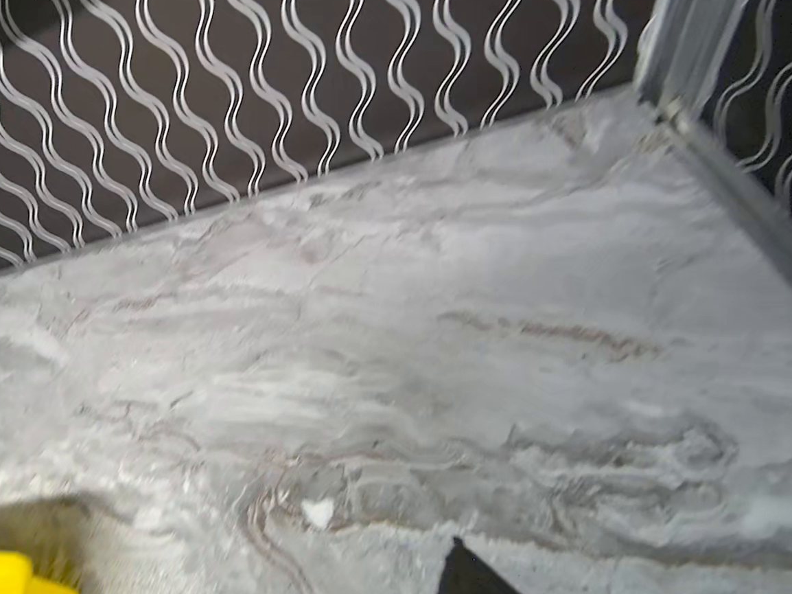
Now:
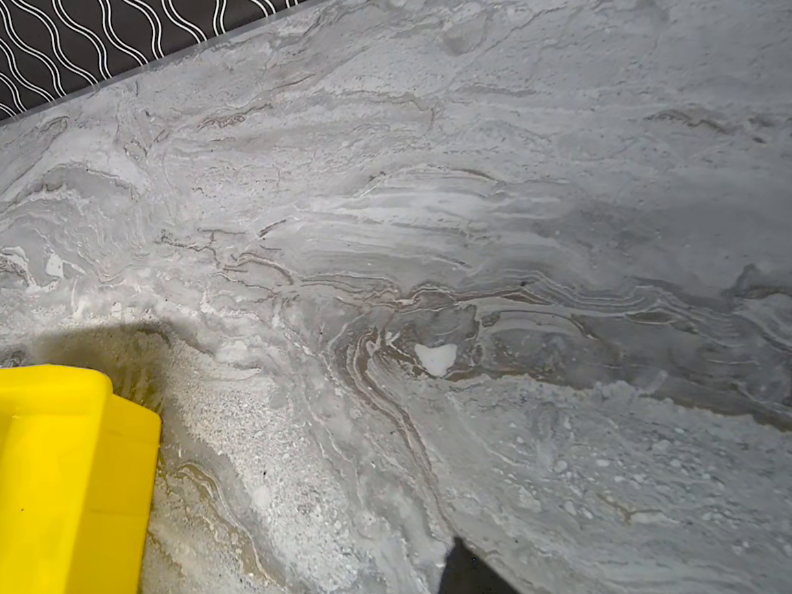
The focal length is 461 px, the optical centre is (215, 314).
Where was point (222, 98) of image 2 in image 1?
[134, 286]
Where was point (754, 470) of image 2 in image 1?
[541, 586]
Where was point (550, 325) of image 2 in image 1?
[397, 477]
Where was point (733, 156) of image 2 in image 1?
[491, 346]
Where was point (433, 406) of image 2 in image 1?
[320, 557]
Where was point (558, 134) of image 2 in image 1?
[386, 326]
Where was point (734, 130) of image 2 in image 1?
[489, 328]
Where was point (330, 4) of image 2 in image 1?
[218, 217]
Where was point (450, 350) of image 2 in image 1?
[328, 504]
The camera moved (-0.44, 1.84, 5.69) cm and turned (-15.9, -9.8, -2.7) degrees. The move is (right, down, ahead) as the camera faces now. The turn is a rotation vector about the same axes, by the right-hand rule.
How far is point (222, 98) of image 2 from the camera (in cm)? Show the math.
Match in image 1: (134, 286)
Lens distortion: small, but non-square pixels can throw off triangulation
Depth ≈ 42.9 cm
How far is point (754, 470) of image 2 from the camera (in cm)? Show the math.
Match in image 1: (541, 586)
Lens distortion: small, but non-square pixels can throw off triangulation
Depth ≈ 18.3 cm
